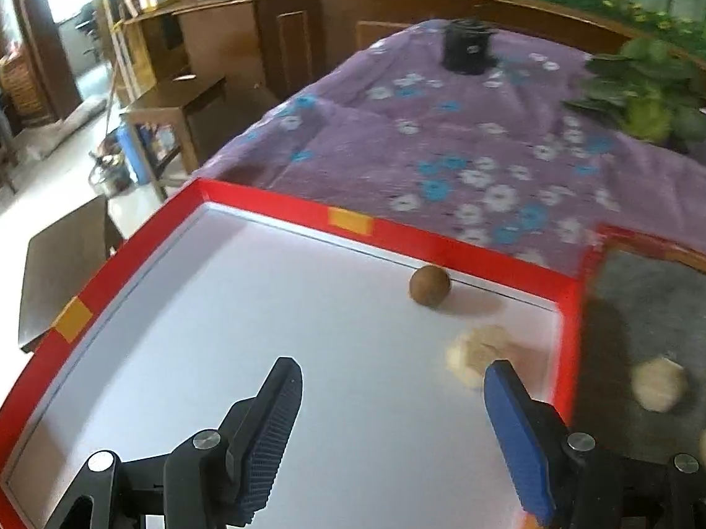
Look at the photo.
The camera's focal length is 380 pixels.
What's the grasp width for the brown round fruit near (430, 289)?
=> 2.2 cm
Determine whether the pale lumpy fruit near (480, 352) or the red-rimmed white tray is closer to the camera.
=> the pale lumpy fruit
